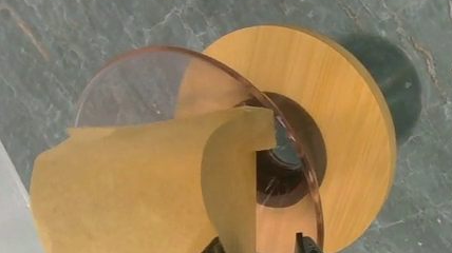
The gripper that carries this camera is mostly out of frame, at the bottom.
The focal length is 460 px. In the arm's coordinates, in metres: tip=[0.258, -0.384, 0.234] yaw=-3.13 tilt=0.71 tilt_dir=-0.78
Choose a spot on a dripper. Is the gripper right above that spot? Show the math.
Dripper: at (340, 123)
Where the gripper would land: (349, 173)
Error right in the picture ≈ -0.006 m
Error up in the picture ≈ 0.023 m
Picture right, in the arm's axes = (cos(yaw), sin(yaw)) = (cos(-3.13), sin(-3.13)) = (-1.000, -0.012)
Picture up, in the arm's axes = (-sin(yaw), cos(yaw)) = (0.012, -1.000)
Move = error right * picture right + error up * picture up = -0.006 * (-1.000, -0.012) + 0.023 * (0.012, -1.000) = (0.006, -0.023) m
Target = tip + move = (0.258, -0.384) + (0.006, -0.023) = (0.264, -0.407) m
Length of the move = sqrt(0.006^2 + (-0.023)^2) = 0.024 m
Lined up (within 0.02 m)? 0.024 >= 0.02, so no
